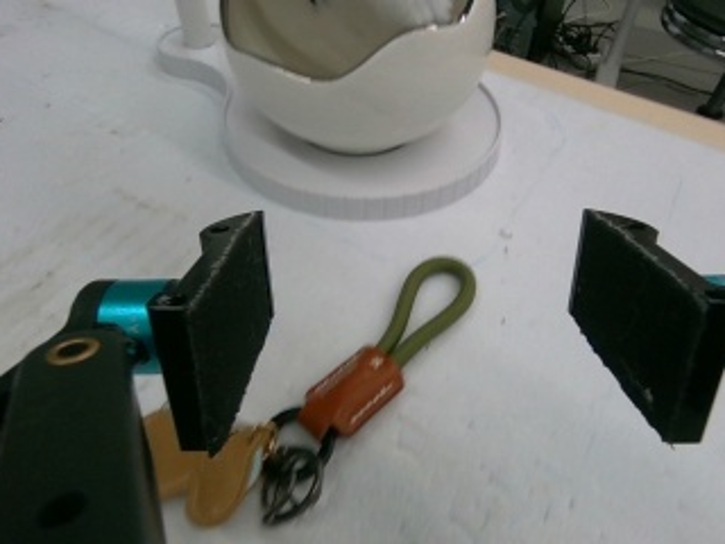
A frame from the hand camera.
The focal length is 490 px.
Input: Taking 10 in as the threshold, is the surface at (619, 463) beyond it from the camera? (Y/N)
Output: N
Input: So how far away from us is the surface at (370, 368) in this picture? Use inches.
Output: 7.1 in
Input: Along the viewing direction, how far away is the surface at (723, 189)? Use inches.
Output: 10.9 in
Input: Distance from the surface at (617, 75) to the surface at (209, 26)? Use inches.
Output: 57.4 in
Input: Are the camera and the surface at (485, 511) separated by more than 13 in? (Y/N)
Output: N
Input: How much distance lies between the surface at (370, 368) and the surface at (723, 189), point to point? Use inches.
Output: 9.6 in
